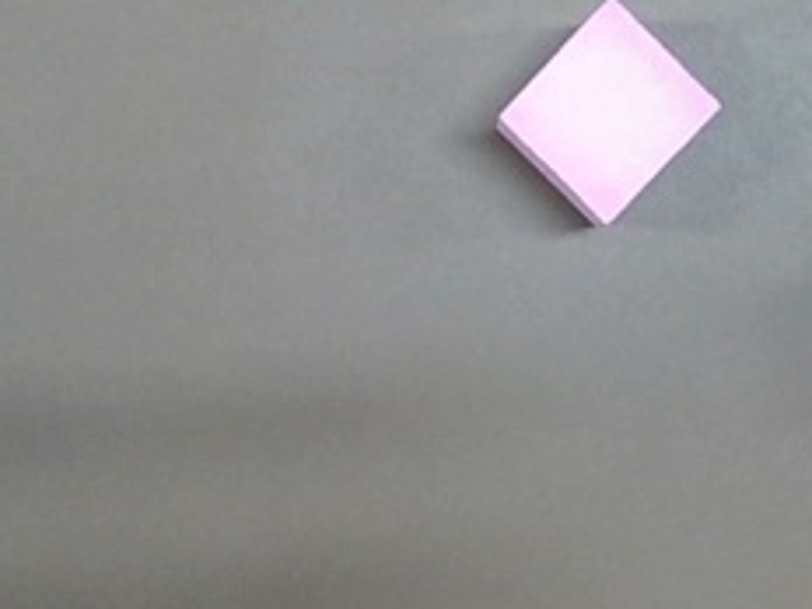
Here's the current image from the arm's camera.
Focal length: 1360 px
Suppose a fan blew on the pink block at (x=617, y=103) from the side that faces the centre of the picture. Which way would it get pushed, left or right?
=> right
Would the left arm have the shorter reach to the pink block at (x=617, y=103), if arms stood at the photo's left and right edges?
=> no
